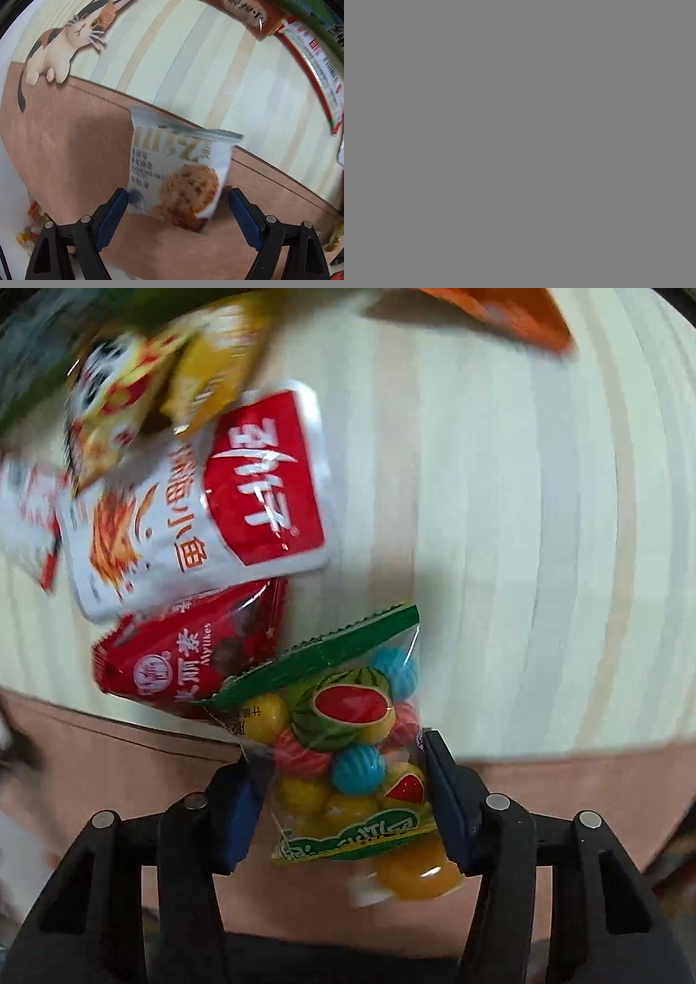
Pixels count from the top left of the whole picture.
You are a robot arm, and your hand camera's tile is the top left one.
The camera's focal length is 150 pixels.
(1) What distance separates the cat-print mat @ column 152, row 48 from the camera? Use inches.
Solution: I'd estimate 4.3 in.
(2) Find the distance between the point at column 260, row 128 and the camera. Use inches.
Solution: 4.1 in from the camera.
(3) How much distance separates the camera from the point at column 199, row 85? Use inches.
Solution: Roughly 4.2 in from the viewpoint.
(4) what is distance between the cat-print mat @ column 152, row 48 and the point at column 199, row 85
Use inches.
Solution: ~2.1 in
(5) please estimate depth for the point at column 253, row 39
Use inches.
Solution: Close to 3.6 in.
